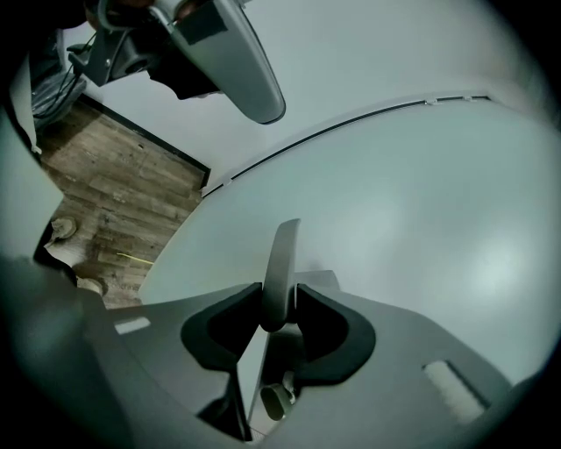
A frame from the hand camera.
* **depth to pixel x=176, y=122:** 59.6 centimeters
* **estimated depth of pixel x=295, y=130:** 62.2 centimeters
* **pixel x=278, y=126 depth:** 61.8 centimeters
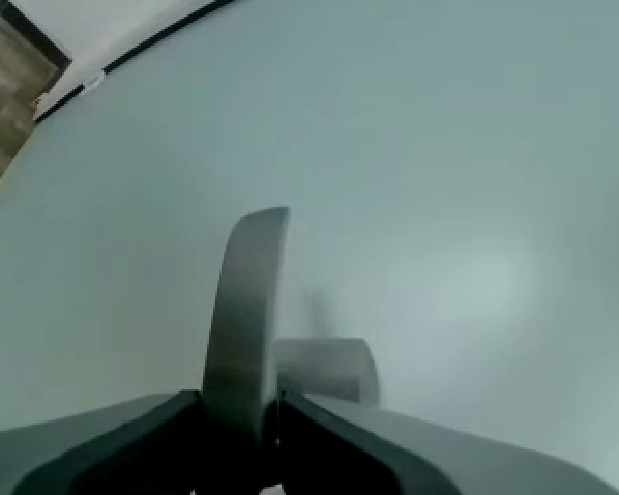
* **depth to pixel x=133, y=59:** 62.0 centimeters
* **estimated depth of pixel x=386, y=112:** 26.6 centimeters
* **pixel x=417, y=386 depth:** 16.4 centimeters
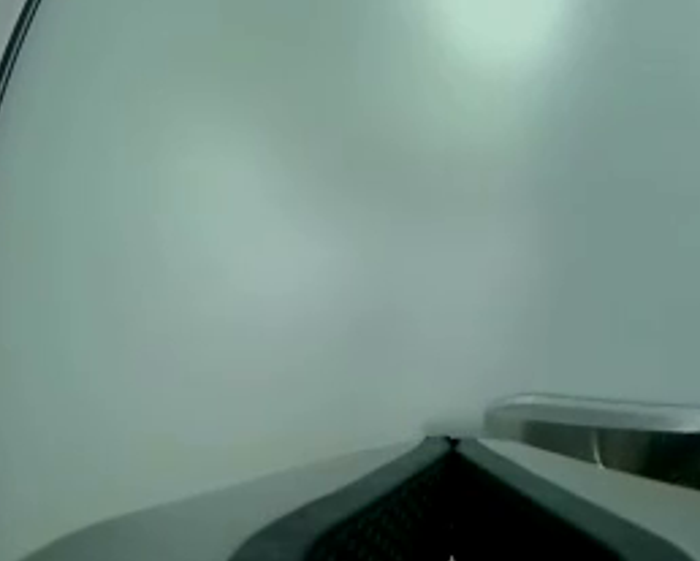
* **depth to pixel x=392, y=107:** 55.9 centimeters
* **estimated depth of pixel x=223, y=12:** 52.3 centimeters
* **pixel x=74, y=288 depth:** 50.1 centimeters
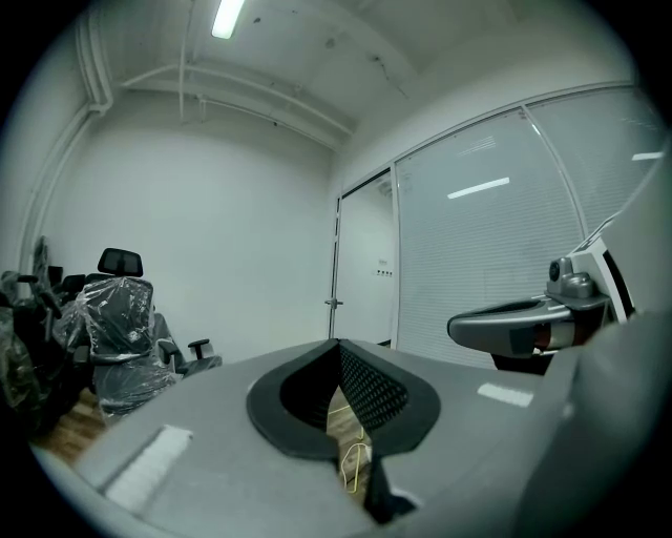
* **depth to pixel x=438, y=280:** 92.8 centimeters
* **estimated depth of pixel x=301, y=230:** 188.6 centimeters
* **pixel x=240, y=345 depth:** 135.7 centimeters
